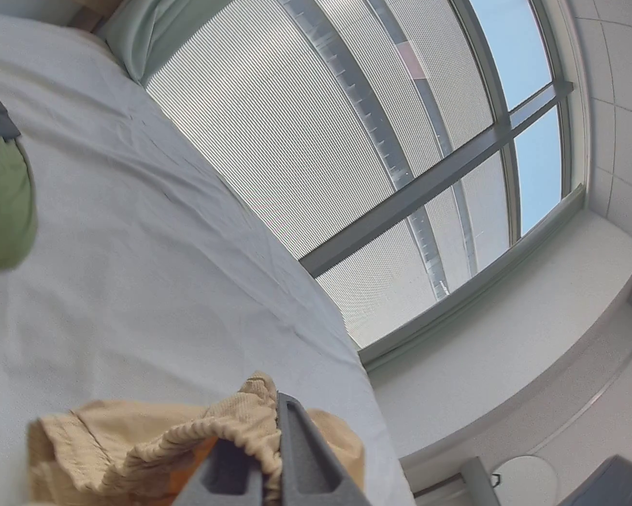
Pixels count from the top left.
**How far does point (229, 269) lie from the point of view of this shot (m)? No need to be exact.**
0.55

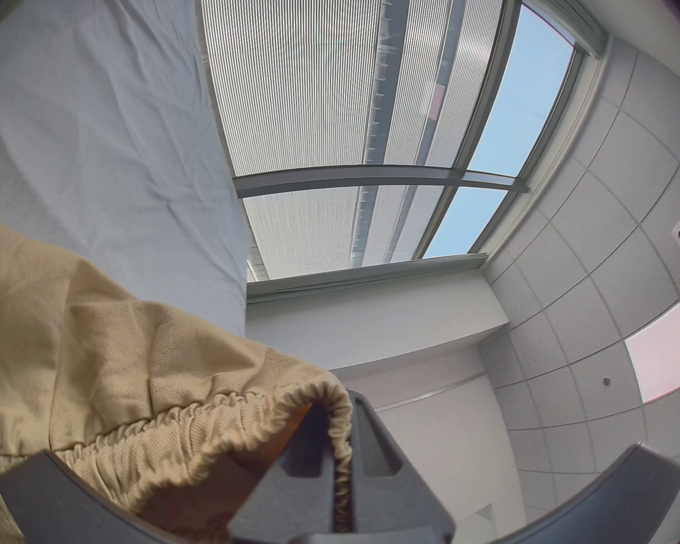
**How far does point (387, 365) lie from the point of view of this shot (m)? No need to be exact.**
2.03

